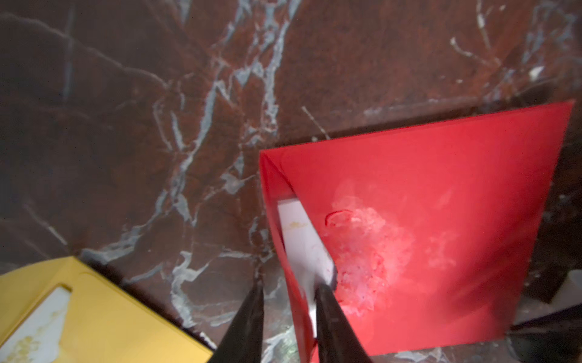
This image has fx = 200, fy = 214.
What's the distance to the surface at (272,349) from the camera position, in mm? Roughly 108 millimetres
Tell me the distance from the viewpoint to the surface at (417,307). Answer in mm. Roughly 98 millimetres
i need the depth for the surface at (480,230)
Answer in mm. Roughly 88 millimetres
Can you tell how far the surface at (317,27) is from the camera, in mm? Roughly 68 millimetres
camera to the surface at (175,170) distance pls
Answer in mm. Roughly 80 millimetres
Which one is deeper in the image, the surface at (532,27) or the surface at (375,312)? The surface at (375,312)
